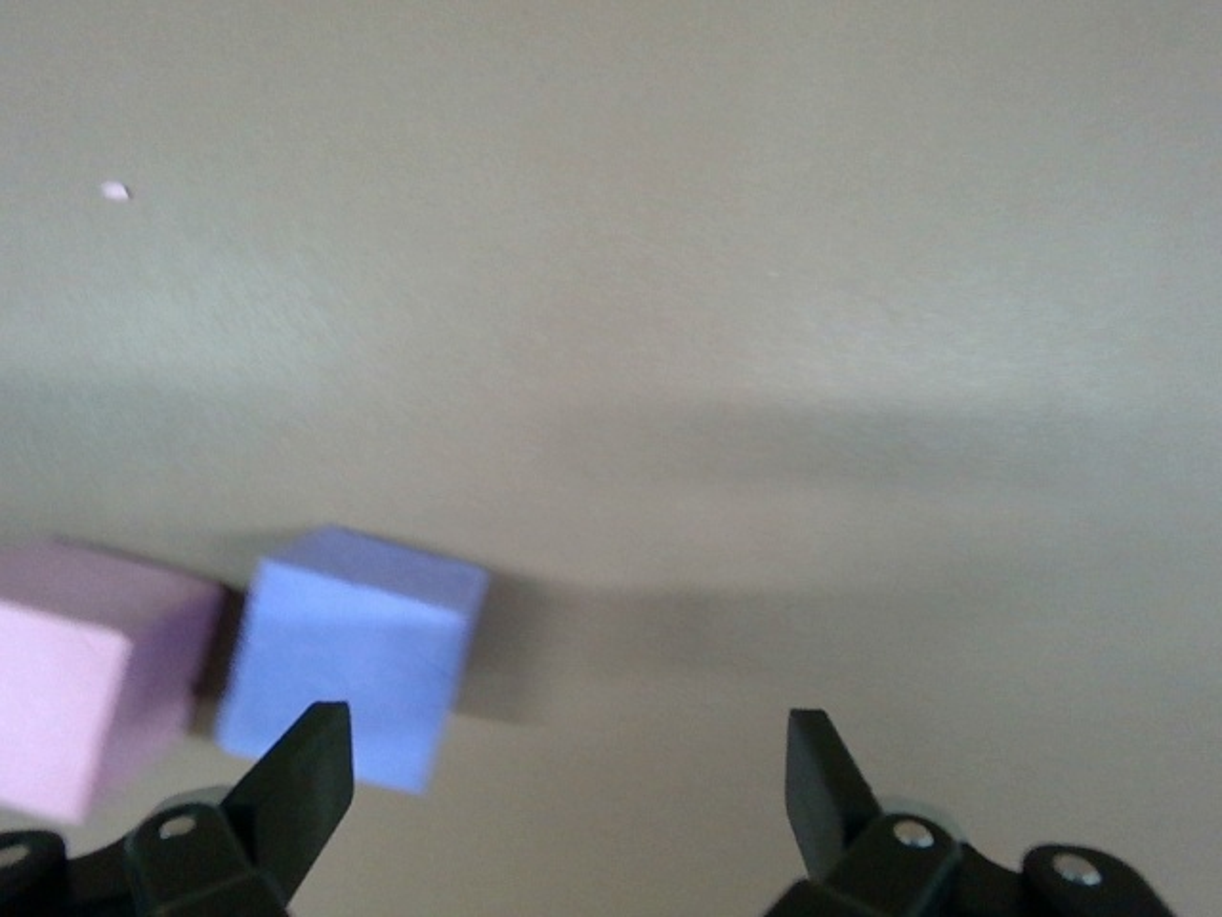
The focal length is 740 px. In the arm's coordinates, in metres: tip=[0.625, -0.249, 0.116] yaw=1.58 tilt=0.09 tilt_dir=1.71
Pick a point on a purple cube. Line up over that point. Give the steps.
Purple cube: pixel (344, 648)
Spot straight below the gripper: (561, 605)
Gap right in the picture: about -0.065 m
Gap up in the picture: about 0.005 m (measured parallel to the ground, though from here the point appears below the landing spot)
Picture right, in the arm's axes = (cos(yaw), sin(yaw)) = (cos(1.58), sin(1.58)) = (-0.009, 1.000)
Picture up, in the arm's axes = (-sin(yaw), cos(yaw)) = (-1.000, -0.009)
Move = gap right * picture right + gap up * picture up = -0.065 * (-0.009, 1.000) + 0.005 * (-1.000, -0.009) = (-0.004, -0.065) m
New position = tip + move = (0.625, -0.249) + (-0.004, -0.065) = (0.621, -0.314) m
Distance to move = sqrt((-0.004)^2 + (-0.065)^2) = 0.065 m
Lined up before the move (within 0.02 m)? 0.065 >= 0.02, so no
